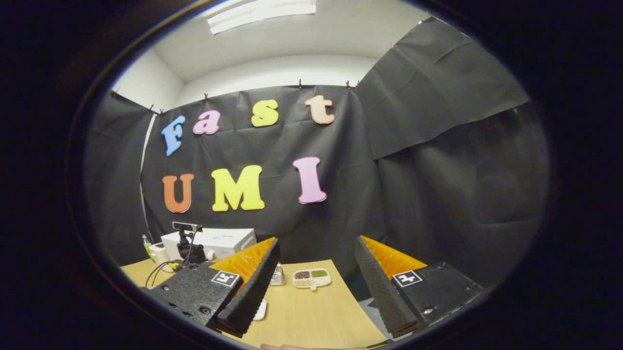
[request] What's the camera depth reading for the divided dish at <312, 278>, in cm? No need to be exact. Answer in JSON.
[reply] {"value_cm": 54}
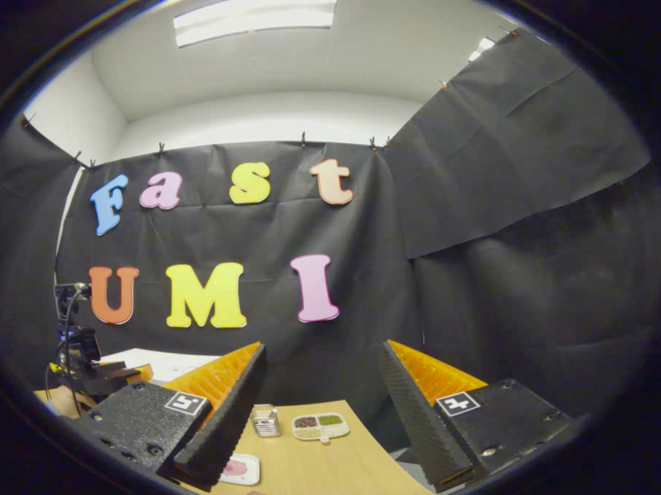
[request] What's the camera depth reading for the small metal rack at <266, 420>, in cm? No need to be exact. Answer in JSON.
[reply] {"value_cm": 47}
